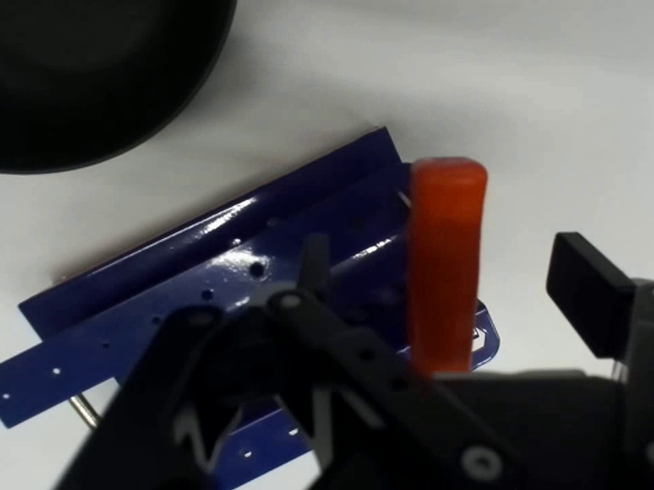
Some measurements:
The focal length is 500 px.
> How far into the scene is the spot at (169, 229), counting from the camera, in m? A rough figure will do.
Seen from the camera, the spot at (169, 229) lies at a depth of 0.27 metres.
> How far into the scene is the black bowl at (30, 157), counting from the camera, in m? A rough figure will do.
Seen from the camera, the black bowl at (30, 157) lies at a depth of 0.22 metres.
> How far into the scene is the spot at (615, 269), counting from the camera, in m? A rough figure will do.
Seen from the camera, the spot at (615, 269) lies at a depth of 0.13 metres.
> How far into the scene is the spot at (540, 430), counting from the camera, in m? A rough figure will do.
Seen from the camera, the spot at (540, 430) lies at a depth of 0.08 metres.
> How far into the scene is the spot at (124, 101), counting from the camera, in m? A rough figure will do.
Seen from the camera, the spot at (124, 101) lies at a depth of 0.24 metres.
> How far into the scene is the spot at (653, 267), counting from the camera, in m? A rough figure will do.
Seen from the camera, the spot at (653, 267) lies at a depth of 0.27 metres.
